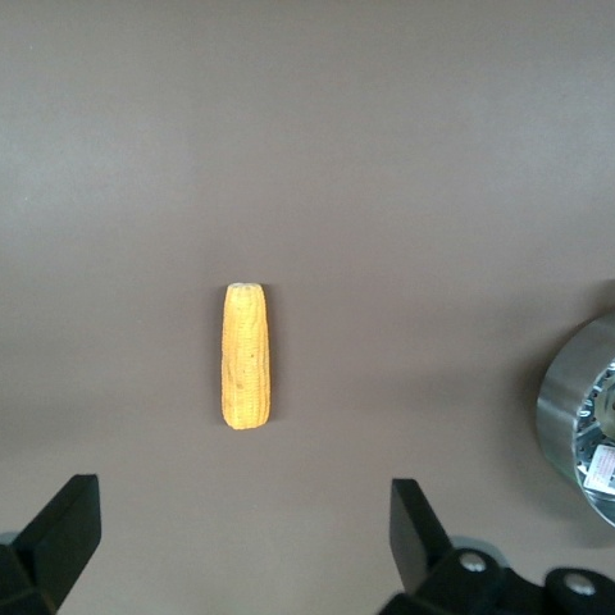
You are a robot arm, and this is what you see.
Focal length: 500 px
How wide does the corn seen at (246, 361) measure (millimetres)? My estimate is 47 millimetres.
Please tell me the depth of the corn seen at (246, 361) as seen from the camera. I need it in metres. Roughly 0.504 metres.
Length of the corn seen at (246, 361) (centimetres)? I'd put the corn seen at (246, 361) at 15.1 centimetres.
